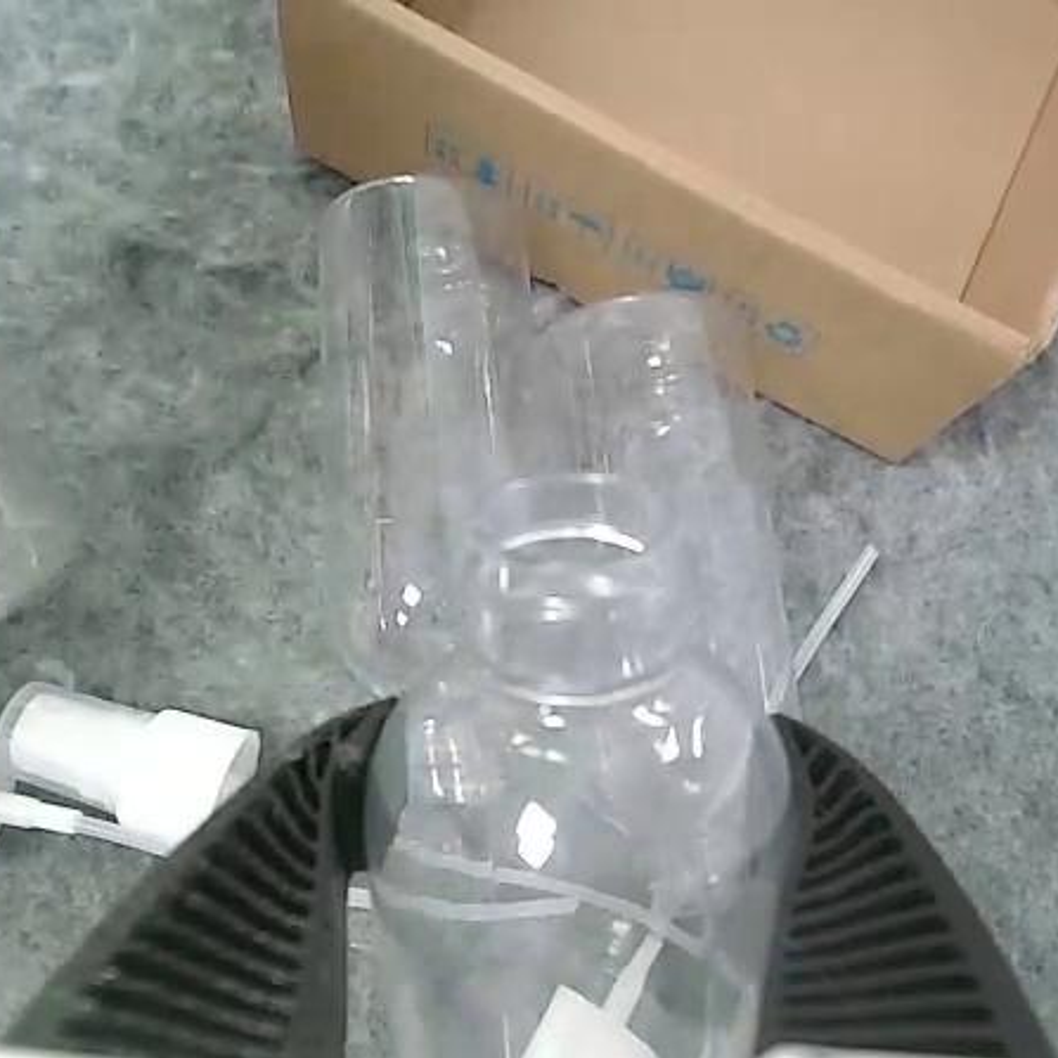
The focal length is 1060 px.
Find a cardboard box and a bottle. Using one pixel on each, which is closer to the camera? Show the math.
Cardboard box: pixel (881, 176), depth ≈ 26.3 cm
Bottle: pixel (576, 822), depth ≈ 12.2 cm
Depths: 12.2 < 26.3
Closer: bottle
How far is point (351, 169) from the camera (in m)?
0.234
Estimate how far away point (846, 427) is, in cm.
23.4
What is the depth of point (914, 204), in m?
0.261
